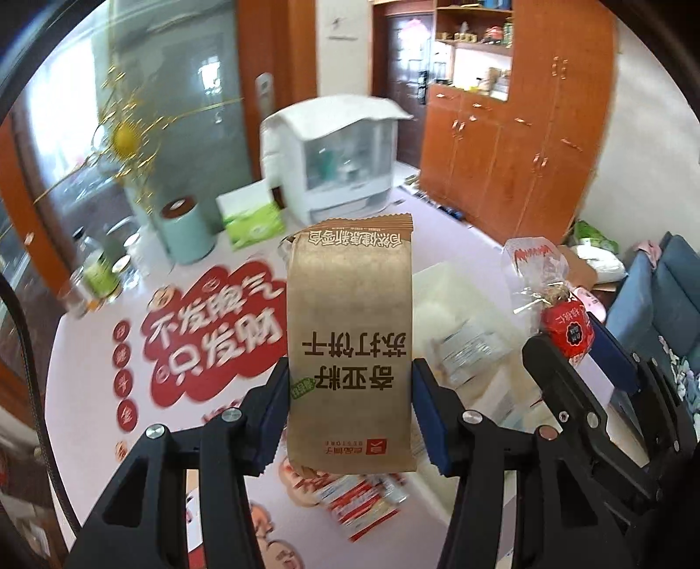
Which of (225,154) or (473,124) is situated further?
(473,124)

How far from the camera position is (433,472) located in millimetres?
278

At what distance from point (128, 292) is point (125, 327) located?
0.119m

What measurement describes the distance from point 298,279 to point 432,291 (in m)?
0.373

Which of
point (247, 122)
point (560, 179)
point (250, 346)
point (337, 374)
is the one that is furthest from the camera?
point (560, 179)

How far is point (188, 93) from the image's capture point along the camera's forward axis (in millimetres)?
392

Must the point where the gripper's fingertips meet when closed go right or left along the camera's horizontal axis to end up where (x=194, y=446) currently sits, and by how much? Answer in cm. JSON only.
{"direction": "left", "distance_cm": 4.8}

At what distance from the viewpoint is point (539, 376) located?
0.318 feet

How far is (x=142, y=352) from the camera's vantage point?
39.0 centimetres

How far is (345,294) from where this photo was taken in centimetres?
11.5

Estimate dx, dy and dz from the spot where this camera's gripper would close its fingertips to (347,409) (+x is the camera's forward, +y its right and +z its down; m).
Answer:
(-0.023, 0.000, 0.013)

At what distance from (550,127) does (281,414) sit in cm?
190.1

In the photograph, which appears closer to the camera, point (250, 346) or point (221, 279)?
point (250, 346)

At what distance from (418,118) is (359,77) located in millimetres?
2393

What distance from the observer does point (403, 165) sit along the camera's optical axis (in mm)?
2869

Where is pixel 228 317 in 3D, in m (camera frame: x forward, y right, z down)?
(0.454, -0.217, 0.036)

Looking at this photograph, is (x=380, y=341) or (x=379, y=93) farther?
(x=379, y=93)

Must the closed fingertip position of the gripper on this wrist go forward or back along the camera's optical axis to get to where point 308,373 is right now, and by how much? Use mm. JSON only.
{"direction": "back", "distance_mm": 21}

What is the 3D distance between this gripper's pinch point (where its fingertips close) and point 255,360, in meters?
0.310

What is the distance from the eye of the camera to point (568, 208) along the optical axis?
1.208 m

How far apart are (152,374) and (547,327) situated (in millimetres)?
523

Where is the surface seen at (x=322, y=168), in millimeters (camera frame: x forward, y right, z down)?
(516, -54, -269)

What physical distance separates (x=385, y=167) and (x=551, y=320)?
588 millimetres

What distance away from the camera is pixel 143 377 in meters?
0.358

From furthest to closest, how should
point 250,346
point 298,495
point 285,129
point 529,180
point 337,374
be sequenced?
point 529,180 > point 285,129 > point 250,346 > point 298,495 > point 337,374

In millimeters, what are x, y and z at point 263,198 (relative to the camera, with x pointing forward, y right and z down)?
(587, -202, -235)

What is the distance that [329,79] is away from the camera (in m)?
0.522
